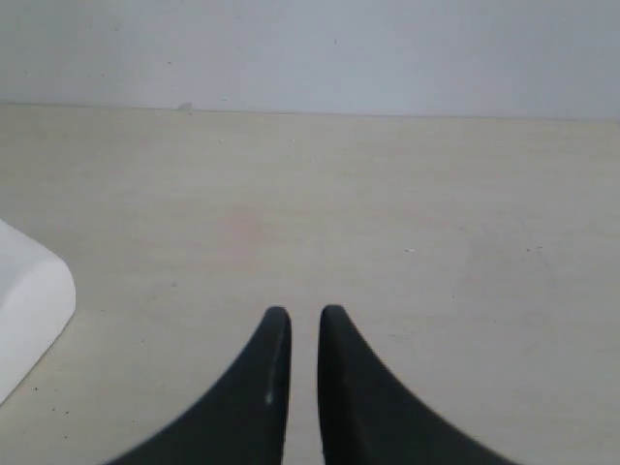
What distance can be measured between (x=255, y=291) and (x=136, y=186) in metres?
0.221

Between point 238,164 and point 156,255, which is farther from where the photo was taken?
point 238,164

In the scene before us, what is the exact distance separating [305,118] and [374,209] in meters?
0.244

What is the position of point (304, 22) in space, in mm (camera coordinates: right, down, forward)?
(-5, -242, 618)

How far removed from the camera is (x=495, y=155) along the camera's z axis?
0.577 metres

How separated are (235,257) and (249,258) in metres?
0.012

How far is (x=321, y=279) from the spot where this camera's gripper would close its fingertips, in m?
0.280

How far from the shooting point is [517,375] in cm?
32.0

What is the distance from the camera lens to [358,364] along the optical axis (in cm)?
8.8

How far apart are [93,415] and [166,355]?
5.6cm

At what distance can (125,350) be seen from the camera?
1.115 feet

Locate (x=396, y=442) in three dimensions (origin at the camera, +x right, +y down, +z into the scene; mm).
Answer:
(12, 31, 64)

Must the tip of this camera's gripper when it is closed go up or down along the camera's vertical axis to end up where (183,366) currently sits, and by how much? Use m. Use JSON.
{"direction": "down", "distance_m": 0.075}

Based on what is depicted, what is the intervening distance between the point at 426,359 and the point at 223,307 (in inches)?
6.14

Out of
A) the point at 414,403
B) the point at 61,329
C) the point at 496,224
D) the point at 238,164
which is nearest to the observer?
the point at 414,403

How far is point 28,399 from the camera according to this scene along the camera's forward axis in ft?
1.011

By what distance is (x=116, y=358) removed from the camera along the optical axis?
0.334m

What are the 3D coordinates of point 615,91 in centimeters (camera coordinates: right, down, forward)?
(40.5, -15.7, 63.6)

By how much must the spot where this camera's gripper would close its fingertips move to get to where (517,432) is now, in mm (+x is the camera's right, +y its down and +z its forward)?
(125, 100, 167)

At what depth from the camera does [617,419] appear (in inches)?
11.51

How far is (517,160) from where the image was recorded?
0.568 meters

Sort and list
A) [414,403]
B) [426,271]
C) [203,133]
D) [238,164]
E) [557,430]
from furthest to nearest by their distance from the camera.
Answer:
[203,133]
[238,164]
[426,271]
[557,430]
[414,403]

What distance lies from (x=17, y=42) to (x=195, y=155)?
31.8 centimetres

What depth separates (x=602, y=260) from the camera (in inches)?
16.39

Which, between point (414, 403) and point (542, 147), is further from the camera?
point (542, 147)

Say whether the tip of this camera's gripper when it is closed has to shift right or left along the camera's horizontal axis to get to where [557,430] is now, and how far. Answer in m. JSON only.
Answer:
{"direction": "right", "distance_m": 0.149}
